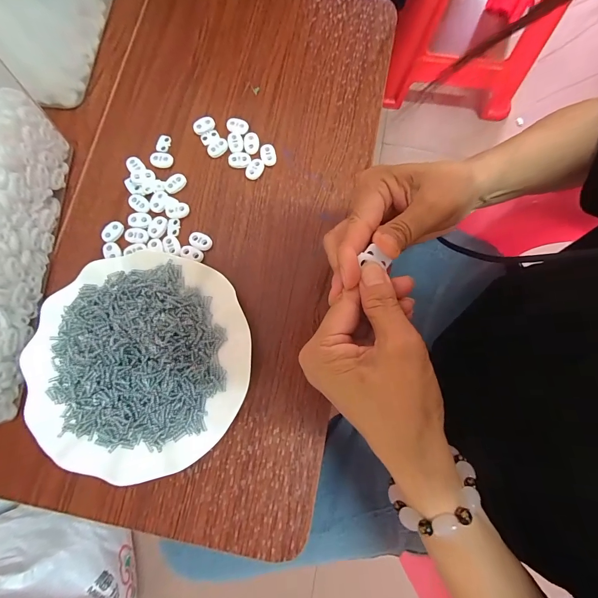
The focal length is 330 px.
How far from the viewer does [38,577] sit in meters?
0.535

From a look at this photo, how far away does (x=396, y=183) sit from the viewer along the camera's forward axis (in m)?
0.224

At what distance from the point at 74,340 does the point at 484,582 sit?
33.1 centimetres

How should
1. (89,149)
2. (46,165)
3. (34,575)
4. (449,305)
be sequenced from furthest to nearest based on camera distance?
1. (34,575)
2. (449,305)
3. (89,149)
4. (46,165)

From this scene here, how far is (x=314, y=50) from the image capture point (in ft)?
1.213

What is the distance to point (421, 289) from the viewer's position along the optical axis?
0.437 m

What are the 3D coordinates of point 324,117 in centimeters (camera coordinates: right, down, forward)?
(2.7, -19.5, 35.0)

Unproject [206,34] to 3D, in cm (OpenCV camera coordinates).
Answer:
(-10.5, -29.9, 36.8)

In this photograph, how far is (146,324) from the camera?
282 mm

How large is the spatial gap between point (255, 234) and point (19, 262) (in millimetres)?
202

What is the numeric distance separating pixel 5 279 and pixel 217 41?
32.6 cm

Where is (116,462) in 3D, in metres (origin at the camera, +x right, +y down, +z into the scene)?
(-0.147, 0.131, 0.262)

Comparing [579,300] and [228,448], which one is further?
[579,300]

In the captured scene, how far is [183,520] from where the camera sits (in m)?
0.274

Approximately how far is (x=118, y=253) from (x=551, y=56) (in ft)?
3.627

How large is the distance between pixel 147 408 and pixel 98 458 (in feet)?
0.170

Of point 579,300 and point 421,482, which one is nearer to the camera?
point 421,482

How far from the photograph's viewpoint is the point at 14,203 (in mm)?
272

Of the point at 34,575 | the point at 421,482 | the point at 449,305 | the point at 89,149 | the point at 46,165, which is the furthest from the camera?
the point at 34,575

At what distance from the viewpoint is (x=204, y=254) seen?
0.315 metres

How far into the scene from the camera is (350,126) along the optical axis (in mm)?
348

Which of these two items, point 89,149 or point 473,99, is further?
point 473,99

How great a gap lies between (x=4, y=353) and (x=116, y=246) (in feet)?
0.413
